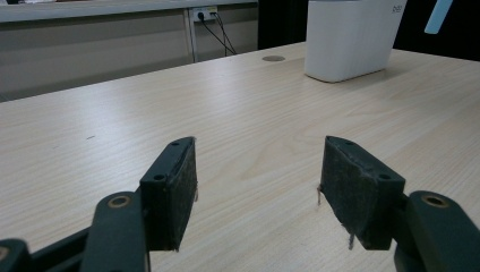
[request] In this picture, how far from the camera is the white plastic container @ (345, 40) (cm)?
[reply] The distance between the lens and the white plastic container @ (345, 40) is 33.9 cm.
